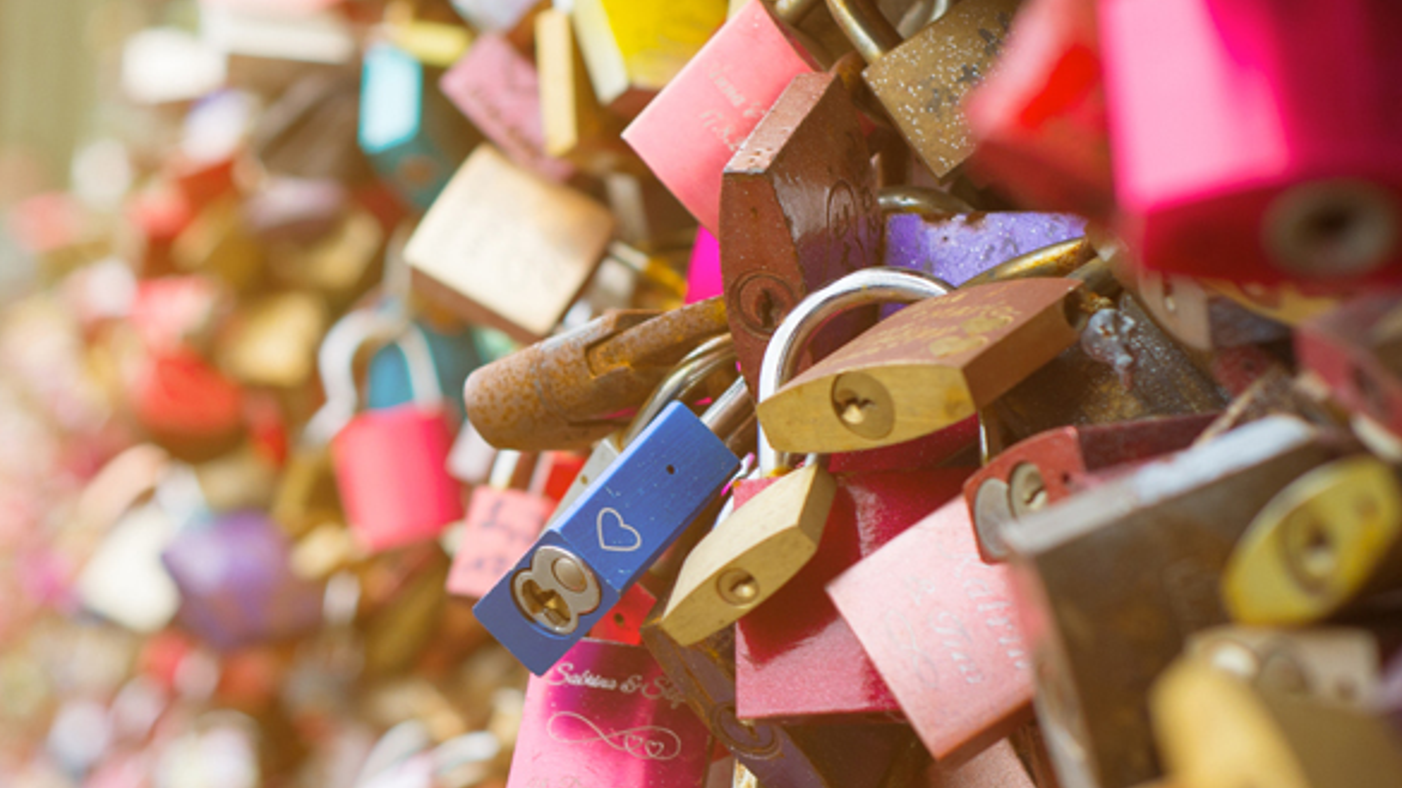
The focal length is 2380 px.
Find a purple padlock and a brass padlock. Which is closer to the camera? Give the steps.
Purple padlock: at (607, 762), depth ≈ 38.4 cm
Brass padlock: at (1139, 590), depth ≈ 27.0 cm
Compare the depths: 27.0 < 38.4
Answer: brass padlock
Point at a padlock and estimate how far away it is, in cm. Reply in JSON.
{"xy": [1304, 108], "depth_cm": 23.1}
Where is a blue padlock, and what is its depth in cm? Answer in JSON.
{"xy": [621, 518], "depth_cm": 35.8}
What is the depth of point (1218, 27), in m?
0.234
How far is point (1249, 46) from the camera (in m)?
0.233
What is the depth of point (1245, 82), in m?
0.232
